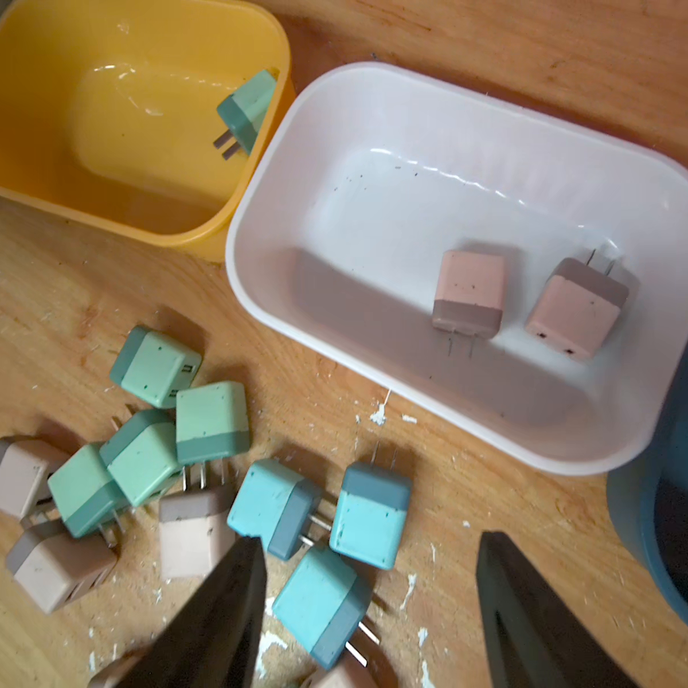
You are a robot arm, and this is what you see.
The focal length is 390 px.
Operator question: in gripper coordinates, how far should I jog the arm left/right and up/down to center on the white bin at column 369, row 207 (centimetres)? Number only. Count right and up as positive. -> (-0.3, 3.9)
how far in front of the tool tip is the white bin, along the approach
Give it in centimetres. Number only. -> 23.3
